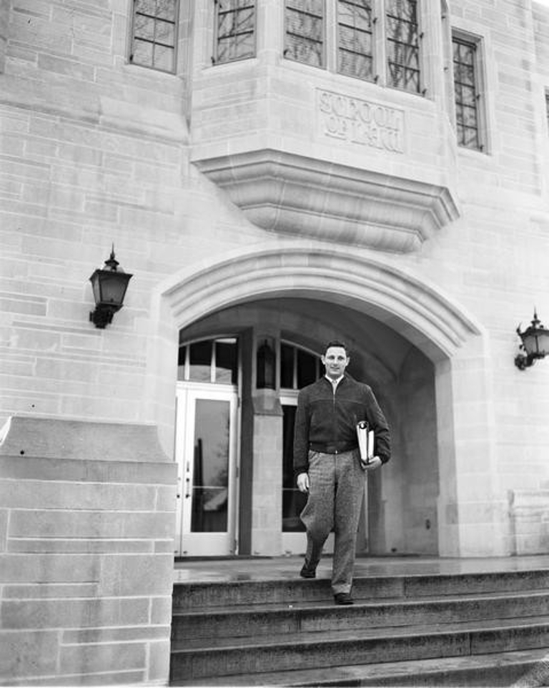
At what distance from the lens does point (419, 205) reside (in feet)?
29.7

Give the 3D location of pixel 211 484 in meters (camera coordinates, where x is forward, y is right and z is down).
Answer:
(10.44, -0.87, 1.92)

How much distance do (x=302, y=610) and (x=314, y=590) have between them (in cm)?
42

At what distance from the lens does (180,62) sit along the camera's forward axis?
879 cm

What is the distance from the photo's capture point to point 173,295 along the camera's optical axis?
8.03m

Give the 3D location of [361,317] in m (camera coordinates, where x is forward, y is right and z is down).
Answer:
(10.98, 1.25, -0.39)

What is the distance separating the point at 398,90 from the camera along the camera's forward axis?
909 cm

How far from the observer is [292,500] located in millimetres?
10930

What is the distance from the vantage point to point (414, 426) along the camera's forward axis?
35.7ft

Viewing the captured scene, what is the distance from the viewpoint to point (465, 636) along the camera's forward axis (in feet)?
16.2

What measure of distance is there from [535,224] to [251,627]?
24.7ft

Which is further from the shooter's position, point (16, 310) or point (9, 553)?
point (16, 310)

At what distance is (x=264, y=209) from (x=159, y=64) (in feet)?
6.99

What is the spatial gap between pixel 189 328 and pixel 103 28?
3875 mm

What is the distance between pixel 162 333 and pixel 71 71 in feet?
9.77

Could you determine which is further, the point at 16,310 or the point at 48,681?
the point at 16,310

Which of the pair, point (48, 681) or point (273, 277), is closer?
point (48, 681)

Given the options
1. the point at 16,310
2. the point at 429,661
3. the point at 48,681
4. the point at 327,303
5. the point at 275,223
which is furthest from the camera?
the point at 327,303

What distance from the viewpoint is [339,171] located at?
8523mm

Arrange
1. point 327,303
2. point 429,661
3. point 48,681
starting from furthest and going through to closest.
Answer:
point 327,303 > point 429,661 > point 48,681

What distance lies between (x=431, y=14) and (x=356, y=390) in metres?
6.26

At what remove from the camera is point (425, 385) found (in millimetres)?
10734

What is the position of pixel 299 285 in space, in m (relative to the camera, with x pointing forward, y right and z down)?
(8.88, 0.30, -0.68)
